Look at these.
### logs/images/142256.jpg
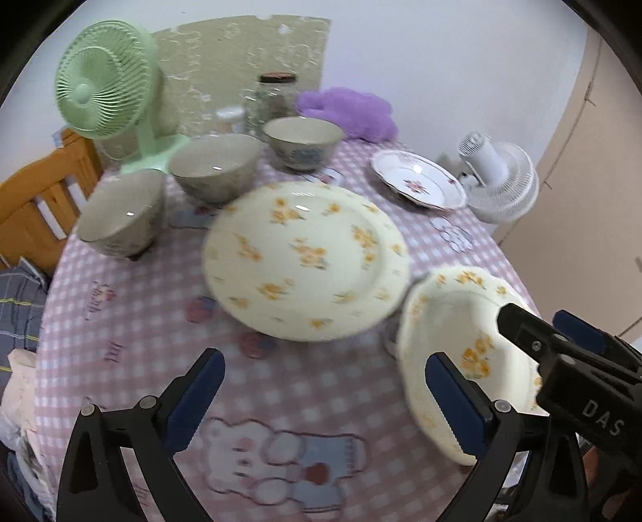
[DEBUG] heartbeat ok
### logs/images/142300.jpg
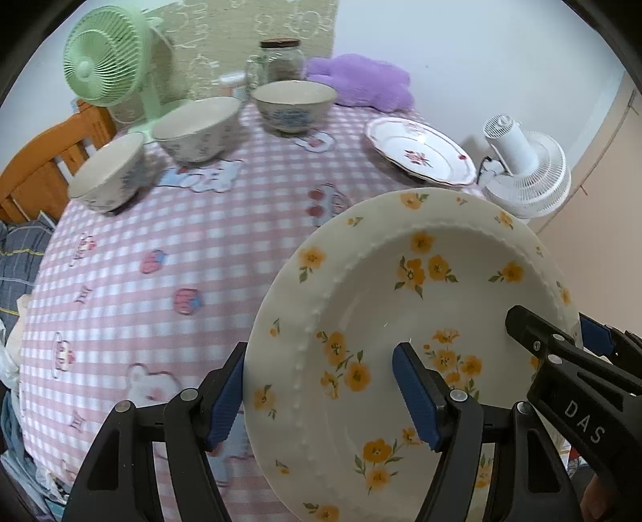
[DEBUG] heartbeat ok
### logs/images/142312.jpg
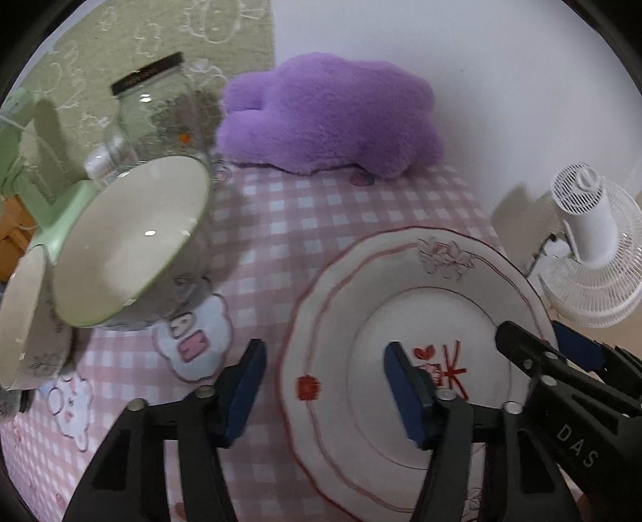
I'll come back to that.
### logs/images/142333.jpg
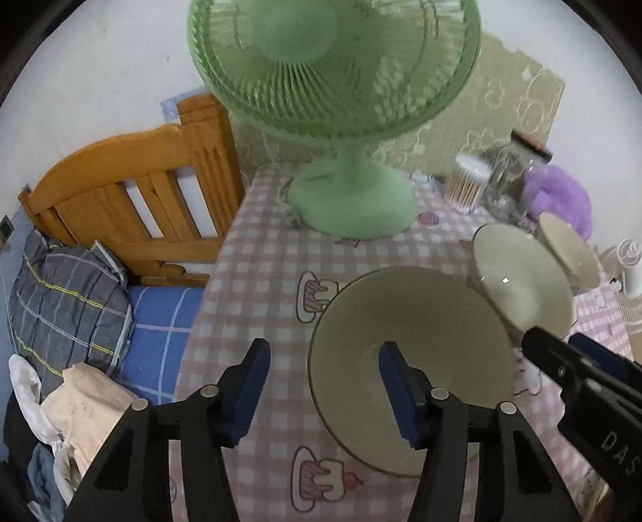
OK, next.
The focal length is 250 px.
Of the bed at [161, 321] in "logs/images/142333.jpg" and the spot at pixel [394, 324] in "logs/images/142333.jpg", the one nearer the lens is the spot at pixel [394, 324] in "logs/images/142333.jpg".
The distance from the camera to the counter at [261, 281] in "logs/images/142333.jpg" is 23 centimetres.
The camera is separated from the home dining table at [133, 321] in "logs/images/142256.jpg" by 19 centimetres.
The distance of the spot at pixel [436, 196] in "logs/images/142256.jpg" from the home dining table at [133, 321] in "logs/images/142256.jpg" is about 47 centimetres.
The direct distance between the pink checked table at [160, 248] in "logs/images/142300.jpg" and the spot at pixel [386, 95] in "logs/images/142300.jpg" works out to 47 centimetres.
